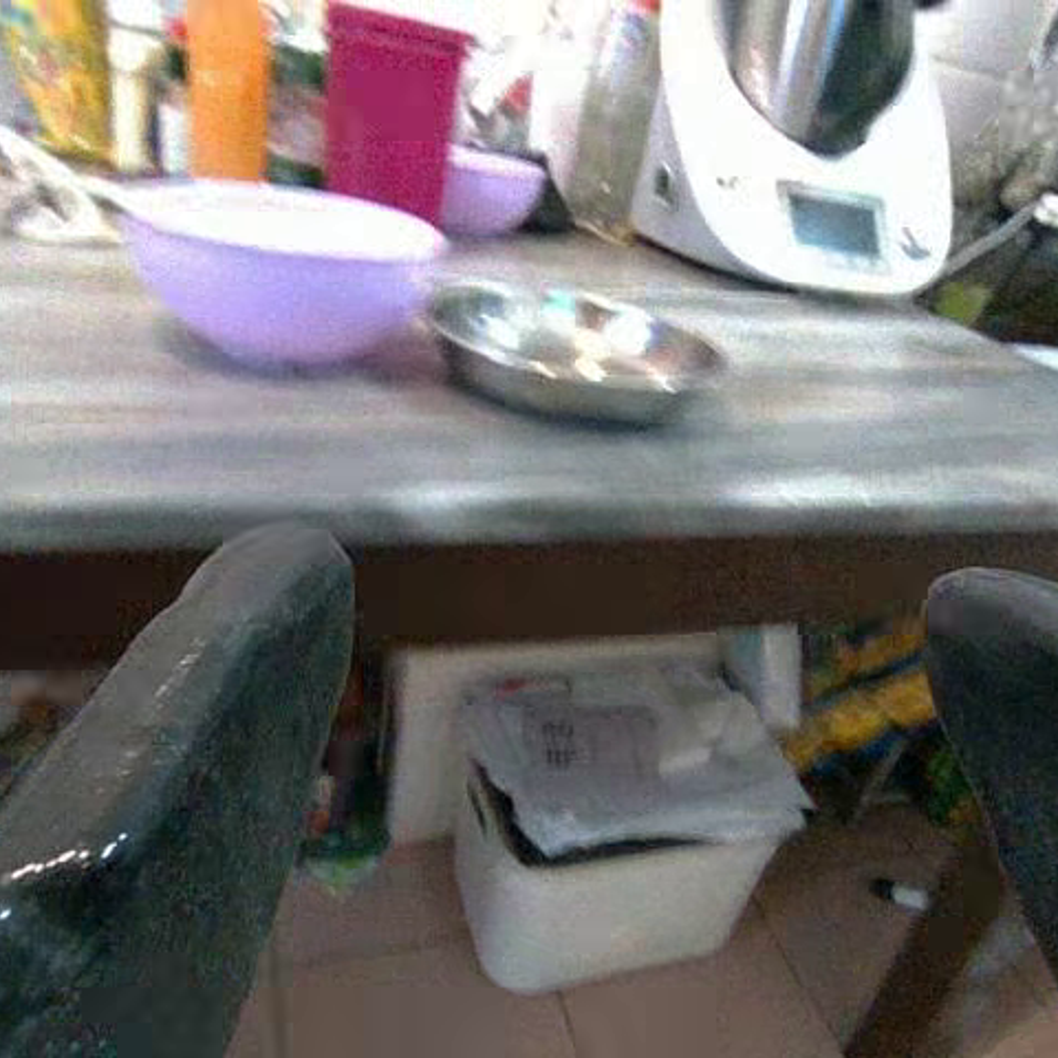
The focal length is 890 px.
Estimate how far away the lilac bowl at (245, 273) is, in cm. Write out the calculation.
Physical size ≈ 12.0 cm
Edge pixels: (132, 261), (423, 294)
Size in pixels = √((423 - 132)² + (294 - 261)²) = 293 px
Distance = focal length × physical size / size in pixels = 890 × 12.0 / 293 = 36.5 cm
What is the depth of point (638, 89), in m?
0.90
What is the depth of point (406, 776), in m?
0.97
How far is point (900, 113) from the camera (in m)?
0.84
